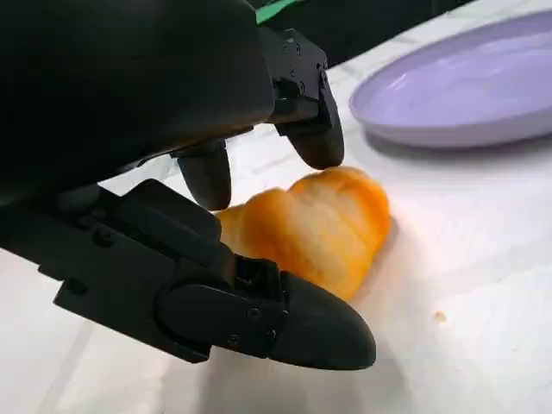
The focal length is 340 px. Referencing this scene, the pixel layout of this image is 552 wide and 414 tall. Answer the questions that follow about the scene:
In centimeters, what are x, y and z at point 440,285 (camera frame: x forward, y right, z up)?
(13.8, 6.5, -3.2)

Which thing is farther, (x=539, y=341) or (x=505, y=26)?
(x=505, y=26)

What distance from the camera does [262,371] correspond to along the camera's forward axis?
0.138 meters

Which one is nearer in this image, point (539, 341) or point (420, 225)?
point (539, 341)

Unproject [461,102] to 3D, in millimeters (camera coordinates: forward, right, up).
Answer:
(250, 134, 79)

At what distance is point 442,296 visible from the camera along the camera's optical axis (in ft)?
0.440

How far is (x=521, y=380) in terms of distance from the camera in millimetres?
101

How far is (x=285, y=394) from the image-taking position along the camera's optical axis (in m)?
0.126

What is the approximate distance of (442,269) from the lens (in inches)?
5.70

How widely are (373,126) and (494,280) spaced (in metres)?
0.128

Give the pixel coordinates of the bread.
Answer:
[314, 228]

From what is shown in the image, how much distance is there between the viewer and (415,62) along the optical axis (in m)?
0.306

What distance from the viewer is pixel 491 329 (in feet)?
0.382

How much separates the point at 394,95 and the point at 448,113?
5.8cm

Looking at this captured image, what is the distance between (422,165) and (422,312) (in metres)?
0.111

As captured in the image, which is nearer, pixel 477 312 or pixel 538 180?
pixel 477 312

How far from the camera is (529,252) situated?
13.5cm

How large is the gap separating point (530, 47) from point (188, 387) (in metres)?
0.337
